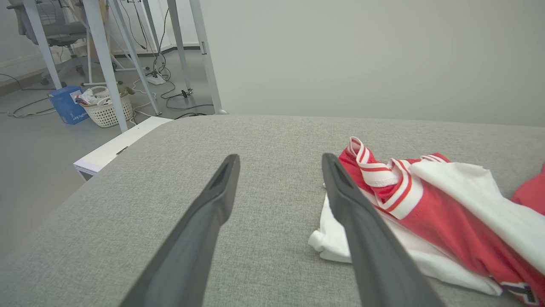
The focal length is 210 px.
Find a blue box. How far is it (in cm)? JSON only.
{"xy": [73, 113], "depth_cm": 120.9}
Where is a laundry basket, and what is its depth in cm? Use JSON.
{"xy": [101, 113], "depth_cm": 111.4}
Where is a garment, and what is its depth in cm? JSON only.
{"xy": [424, 209], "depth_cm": 16.7}
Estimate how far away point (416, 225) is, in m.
0.167
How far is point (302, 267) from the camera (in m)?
0.169
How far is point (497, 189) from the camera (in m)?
0.182
